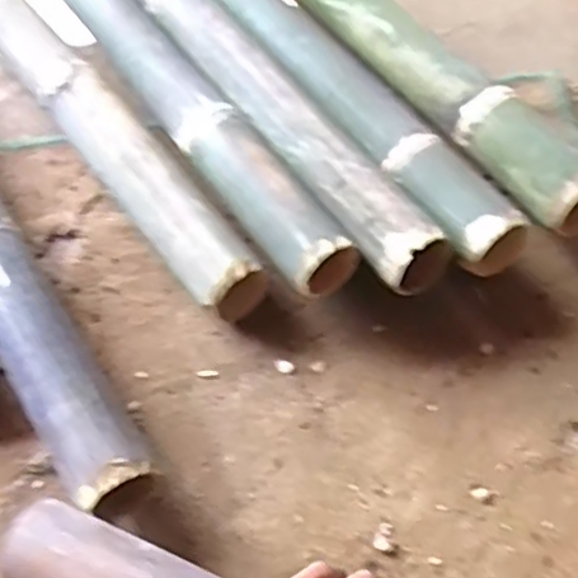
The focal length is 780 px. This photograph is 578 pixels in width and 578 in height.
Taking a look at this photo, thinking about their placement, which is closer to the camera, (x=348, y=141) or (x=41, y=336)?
(x=41, y=336)

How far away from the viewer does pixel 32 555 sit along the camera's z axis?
1.679 feet

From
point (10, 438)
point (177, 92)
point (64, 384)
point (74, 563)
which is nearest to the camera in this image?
point (74, 563)

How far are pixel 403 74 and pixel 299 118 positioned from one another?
0.134 meters

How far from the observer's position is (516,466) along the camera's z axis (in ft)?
1.996

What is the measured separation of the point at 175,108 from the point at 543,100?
0.374 meters

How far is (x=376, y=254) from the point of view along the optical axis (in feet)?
2.082

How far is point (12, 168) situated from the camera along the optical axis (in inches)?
31.76

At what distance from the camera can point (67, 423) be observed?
579mm

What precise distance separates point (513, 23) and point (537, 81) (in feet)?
0.358

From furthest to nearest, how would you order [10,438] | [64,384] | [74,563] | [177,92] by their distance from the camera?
1. [177,92]
2. [10,438]
3. [64,384]
4. [74,563]

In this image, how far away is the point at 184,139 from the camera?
71.8 centimetres

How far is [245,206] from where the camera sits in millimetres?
680

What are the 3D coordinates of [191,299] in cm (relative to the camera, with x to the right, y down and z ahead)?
(-8.7, 0.9, 70.3)

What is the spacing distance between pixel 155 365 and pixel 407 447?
8.89 inches

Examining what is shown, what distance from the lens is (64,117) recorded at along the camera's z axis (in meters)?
0.776

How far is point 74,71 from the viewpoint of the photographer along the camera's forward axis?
30.52 inches

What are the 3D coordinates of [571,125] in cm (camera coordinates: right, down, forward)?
(28.4, -16.5, 78.7)

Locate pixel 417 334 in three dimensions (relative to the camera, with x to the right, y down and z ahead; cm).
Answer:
(11.1, 4.0, 67.7)

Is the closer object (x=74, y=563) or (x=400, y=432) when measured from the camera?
(x=74, y=563)

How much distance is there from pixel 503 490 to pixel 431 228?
216 mm

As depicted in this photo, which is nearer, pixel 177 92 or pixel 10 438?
pixel 10 438

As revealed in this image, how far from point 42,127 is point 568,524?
641 mm
